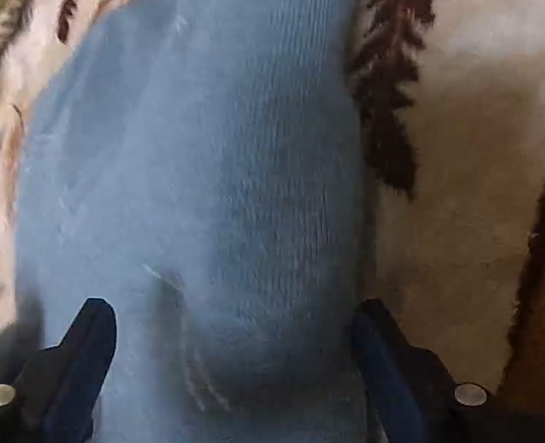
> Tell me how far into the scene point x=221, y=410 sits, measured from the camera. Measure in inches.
Roughly 4.8 in.
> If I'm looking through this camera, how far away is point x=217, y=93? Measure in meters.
Roughly 0.135 m.
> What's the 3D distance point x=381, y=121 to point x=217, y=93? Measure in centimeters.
Roughly 6.1 cm.
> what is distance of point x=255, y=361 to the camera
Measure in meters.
Roughly 0.119 m.
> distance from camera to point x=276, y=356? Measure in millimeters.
Roughly 119 mm.
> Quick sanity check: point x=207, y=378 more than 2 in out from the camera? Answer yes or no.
Yes.
